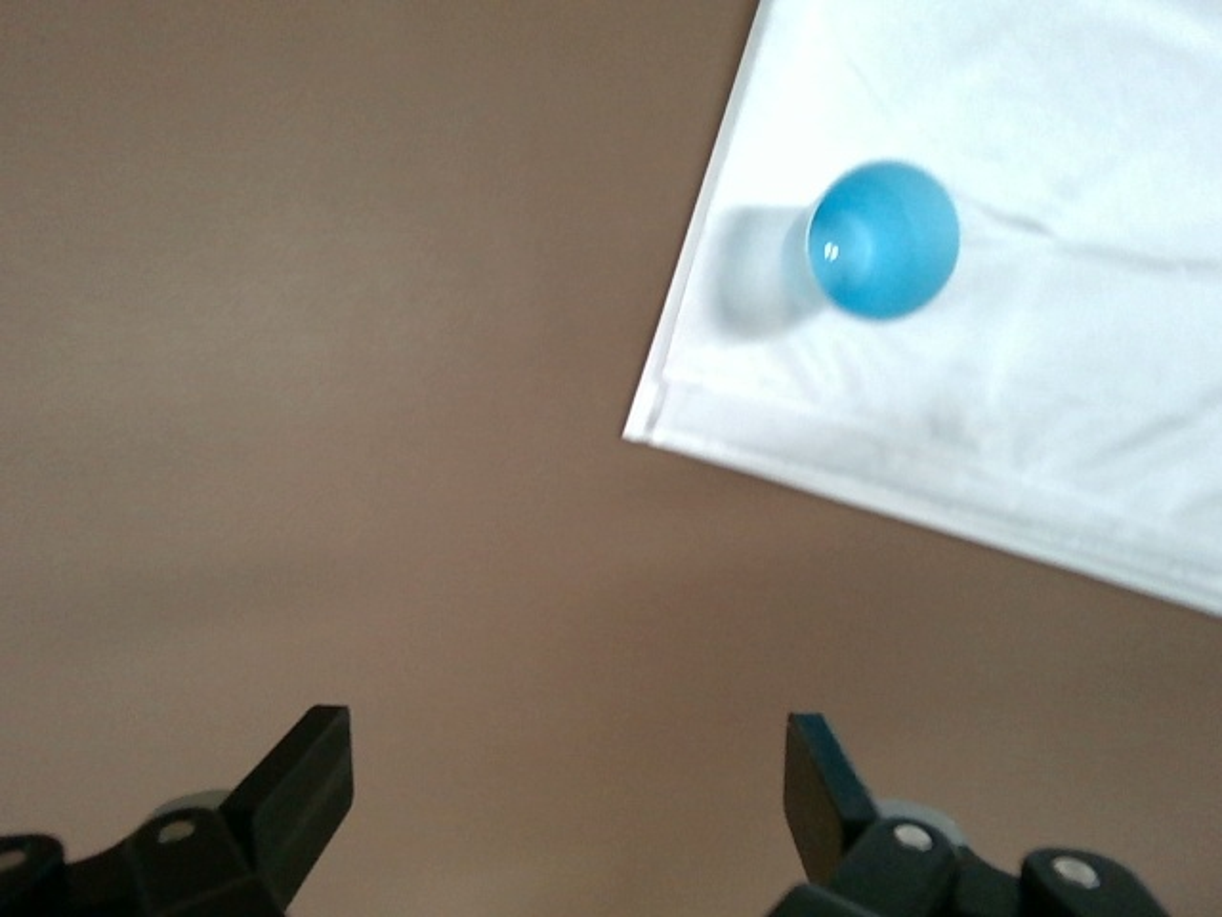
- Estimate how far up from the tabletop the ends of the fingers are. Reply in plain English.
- I'd estimate 29.7 cm.
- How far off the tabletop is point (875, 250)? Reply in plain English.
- Its height is 3.2 cm.
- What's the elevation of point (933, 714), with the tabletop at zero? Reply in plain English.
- It's 0.0 cm up.
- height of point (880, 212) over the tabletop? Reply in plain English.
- Its height is 3.7 cm.
